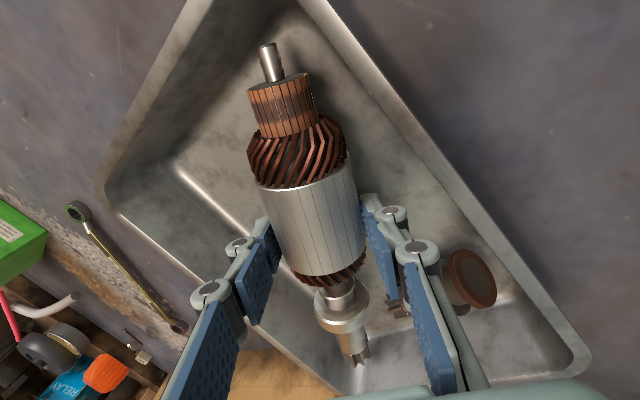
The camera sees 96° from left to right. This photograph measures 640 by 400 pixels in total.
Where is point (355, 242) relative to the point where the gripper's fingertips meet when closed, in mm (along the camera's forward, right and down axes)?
(-6, 21, 3)

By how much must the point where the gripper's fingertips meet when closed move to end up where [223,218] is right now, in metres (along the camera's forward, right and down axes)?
(0.070, -0.080, -0.006)

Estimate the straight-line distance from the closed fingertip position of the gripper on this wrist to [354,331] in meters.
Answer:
0.093

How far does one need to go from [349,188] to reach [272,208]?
41 millimetres

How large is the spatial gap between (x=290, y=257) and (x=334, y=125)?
7.8 cm

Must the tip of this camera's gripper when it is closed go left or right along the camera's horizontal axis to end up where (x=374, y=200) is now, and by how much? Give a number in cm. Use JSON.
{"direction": "right", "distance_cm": 3.2}

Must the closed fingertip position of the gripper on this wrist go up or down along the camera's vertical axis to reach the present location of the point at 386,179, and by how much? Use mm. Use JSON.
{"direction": "up", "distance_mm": 34}

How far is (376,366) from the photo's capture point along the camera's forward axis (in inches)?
9.96

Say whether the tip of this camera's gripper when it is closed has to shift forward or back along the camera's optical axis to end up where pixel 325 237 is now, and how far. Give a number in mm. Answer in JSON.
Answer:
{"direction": "back", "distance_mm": 18}

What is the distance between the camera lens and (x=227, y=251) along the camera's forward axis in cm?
14.8

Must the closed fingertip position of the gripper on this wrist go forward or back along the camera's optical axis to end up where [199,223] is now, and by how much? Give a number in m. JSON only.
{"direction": "forward", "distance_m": 0.057}

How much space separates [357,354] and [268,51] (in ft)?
0.736

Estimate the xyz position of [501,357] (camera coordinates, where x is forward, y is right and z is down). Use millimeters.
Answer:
(190, 120, 104)

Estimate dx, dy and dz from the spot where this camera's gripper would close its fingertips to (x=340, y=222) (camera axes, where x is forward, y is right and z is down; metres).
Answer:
(-0.018, 0.011, -0.009)

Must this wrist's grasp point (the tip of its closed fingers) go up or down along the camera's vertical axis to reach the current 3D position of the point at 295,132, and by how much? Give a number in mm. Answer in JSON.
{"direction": "up", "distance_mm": 53}

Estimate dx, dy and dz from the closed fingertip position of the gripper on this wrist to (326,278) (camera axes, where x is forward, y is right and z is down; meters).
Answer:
(0.002, 0.004, 0.026)

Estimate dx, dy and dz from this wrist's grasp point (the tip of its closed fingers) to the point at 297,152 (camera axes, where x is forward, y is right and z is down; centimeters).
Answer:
(-3.6, -1.0, -4.3)

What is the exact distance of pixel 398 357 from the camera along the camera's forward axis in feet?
0.798

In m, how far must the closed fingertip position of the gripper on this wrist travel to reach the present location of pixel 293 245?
0.019

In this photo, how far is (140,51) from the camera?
0.604 ft
